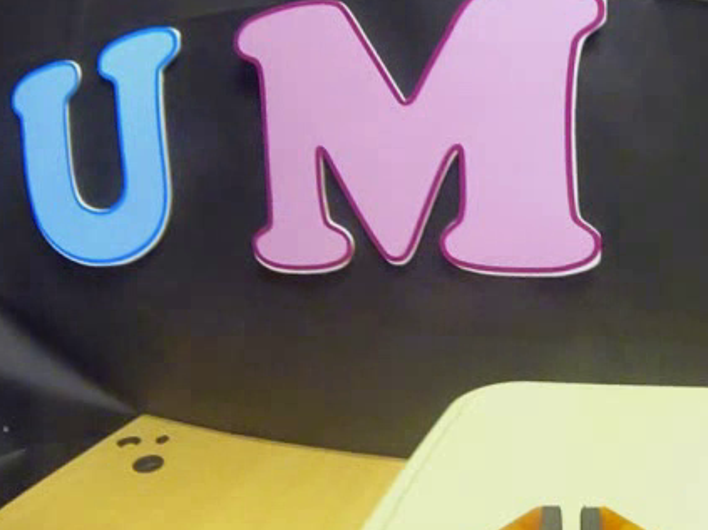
### Next: depth of the spot at pixel (513, 280) minus depth of the cream lid at (666, 462). Answer in centimetres.
29.4

### What's the depth to the spot at pixel (191, 315)? Answer in centimetres.
67.4

### What's the z-distance of the spot at pixel (641, 490) from the camera? Answer in centimetres.
18.2

### Who is nearer to the camera, the spot at pixel (628, 413) or the spot at pixel (678, 183)?
spot at pixel (628, 413)

### Estimate depth: the spot at pixel (655, 79). Answer in centimetres.
37.2

### Estimate the distance between the camera and the spot at pixel (626, 437). Answer in centimetres.
23.1

### Distance, the cream lid at (666, 462) to the spot at pixel (626, 437)? Answer in centimetres.
3.3

